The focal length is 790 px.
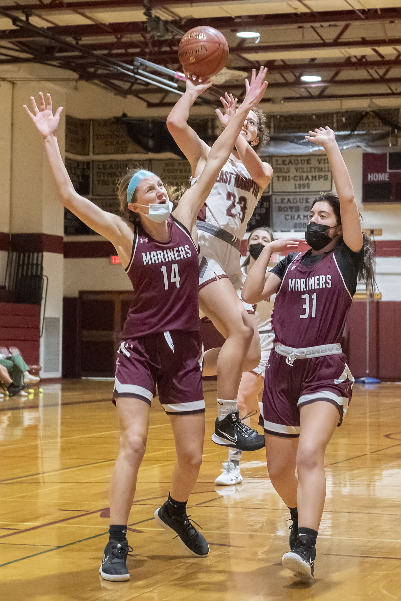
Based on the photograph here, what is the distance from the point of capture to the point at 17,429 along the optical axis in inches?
341

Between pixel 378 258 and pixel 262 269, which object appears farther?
pixel 378 258

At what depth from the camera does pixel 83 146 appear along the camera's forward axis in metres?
18.6

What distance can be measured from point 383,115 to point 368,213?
218 cm

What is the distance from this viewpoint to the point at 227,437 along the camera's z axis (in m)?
4.25

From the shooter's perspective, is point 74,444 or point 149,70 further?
point 149,70

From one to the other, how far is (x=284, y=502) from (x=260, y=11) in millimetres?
10390

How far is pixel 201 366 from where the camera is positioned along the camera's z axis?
363 centimetres

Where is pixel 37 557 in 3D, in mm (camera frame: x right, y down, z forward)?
(-753, 1187, 3631)

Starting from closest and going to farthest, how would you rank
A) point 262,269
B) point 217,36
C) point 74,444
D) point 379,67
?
point 262,269
point 217,36
point 74,444
point 379,67

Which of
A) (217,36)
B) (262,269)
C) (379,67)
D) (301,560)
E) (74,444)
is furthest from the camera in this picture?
(379,67)

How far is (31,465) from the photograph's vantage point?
639 cm

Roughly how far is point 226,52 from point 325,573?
277cm

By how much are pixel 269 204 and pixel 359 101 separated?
295 centimetres

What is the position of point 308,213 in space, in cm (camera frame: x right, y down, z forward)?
(239, -194, 1752)

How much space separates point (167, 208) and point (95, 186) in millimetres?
15394

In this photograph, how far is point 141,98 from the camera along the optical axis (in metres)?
17.6

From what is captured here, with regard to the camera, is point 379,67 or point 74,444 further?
point 379,67

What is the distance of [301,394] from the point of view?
11.3 ft

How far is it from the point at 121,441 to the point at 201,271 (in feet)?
4.49

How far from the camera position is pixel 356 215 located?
3471 mm

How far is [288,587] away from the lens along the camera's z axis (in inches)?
125

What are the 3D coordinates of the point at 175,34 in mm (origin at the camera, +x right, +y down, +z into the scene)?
(-422, -4510, 13344)
